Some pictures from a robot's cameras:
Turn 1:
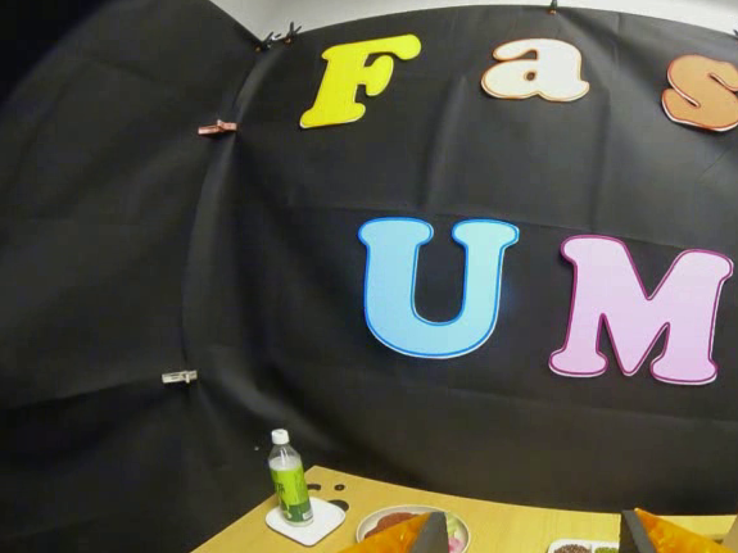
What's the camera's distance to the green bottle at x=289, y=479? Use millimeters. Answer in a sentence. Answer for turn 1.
The green bottle at x=289, y=479 sits about 687 mm away.
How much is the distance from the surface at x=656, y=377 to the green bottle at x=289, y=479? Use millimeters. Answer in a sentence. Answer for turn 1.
I get 736 mm.
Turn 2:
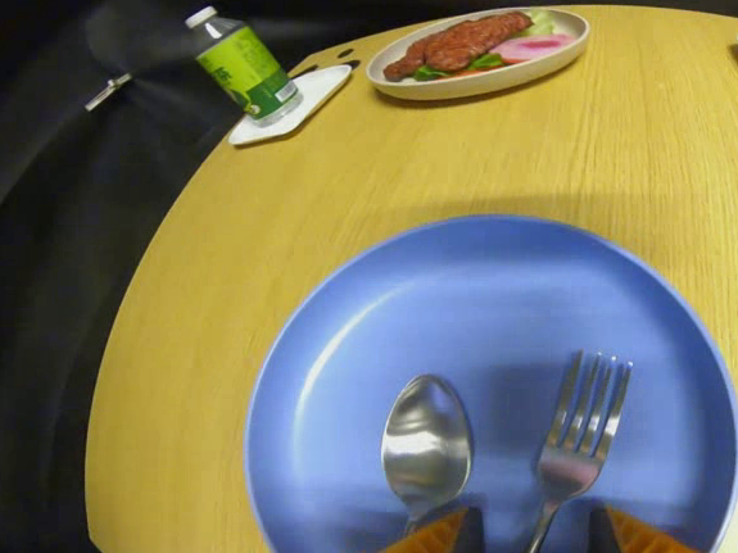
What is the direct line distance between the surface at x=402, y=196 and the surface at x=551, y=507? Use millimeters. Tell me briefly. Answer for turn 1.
~830 mm
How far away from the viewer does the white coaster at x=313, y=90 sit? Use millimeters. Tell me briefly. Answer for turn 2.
About 464 mm from the camera.
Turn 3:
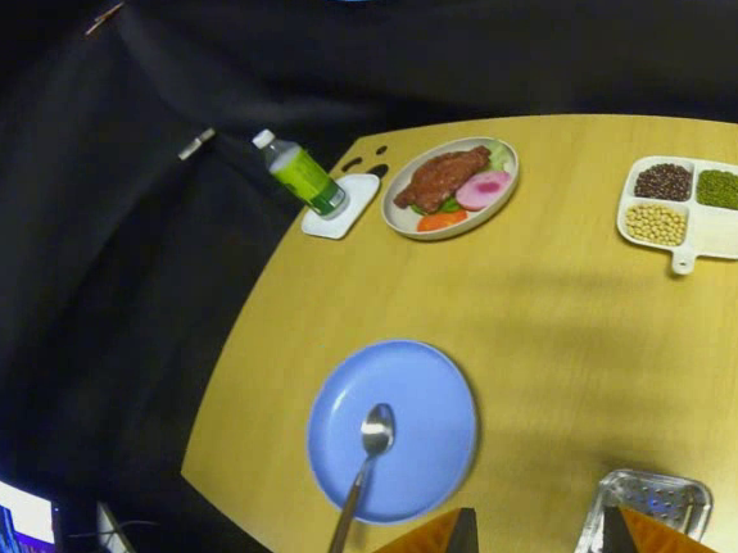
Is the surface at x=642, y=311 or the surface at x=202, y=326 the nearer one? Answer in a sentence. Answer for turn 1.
The surface at x=642, y=311 is closer.
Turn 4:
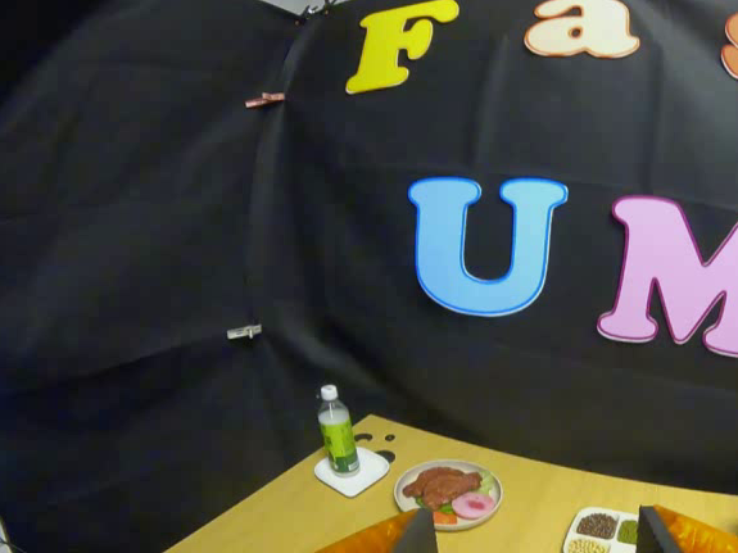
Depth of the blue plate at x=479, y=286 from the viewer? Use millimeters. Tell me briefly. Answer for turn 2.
Depth: 187 mm.
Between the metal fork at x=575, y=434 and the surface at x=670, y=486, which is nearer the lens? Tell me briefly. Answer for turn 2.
The surface at x=670, y=486, it seems.
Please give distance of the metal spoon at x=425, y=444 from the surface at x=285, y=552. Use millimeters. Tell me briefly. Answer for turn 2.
92 mm or so.
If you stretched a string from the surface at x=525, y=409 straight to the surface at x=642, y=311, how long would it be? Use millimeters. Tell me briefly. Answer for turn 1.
Estimated: 325 mm.
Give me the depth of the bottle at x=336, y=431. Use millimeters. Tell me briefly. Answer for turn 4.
Close to 776 mm.
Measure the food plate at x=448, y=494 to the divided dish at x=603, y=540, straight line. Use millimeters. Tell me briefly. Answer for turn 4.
Best guess: 299 mm.
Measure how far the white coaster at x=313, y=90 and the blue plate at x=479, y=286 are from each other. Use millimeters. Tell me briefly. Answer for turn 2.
roughly 405 mm
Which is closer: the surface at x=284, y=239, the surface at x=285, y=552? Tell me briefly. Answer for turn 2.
The surface at x=285, y=552, it seems.
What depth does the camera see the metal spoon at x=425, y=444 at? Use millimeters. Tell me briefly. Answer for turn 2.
About 155 mm.
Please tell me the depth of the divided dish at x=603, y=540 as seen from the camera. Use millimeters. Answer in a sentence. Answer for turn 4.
That's 452 mm.
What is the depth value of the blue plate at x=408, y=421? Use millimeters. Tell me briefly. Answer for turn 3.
Depth: 398 mm.
